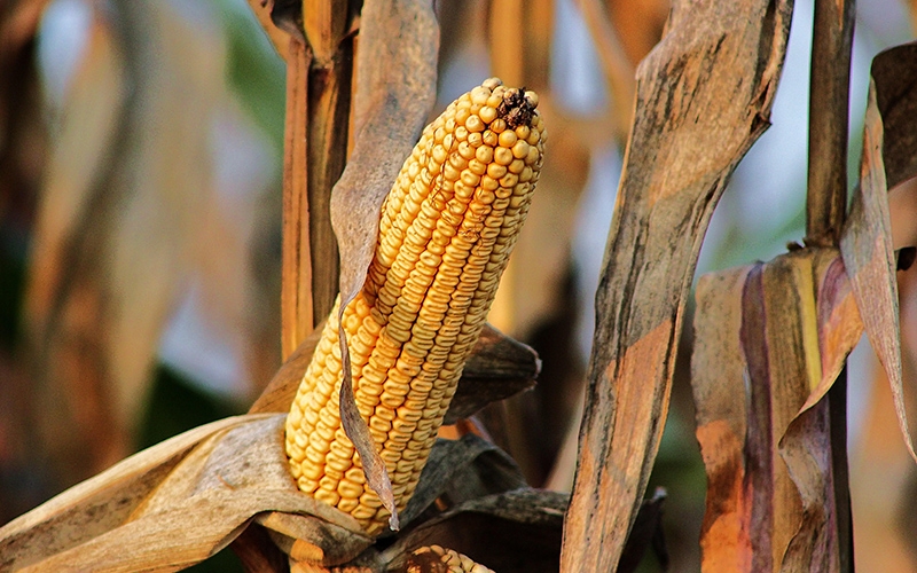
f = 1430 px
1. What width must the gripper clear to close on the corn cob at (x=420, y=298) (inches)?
1.8 inches wide.
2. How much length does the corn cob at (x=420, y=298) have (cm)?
16.5 centimeters or so.
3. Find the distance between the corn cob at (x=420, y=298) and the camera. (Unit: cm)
52.2 centimeters or so.
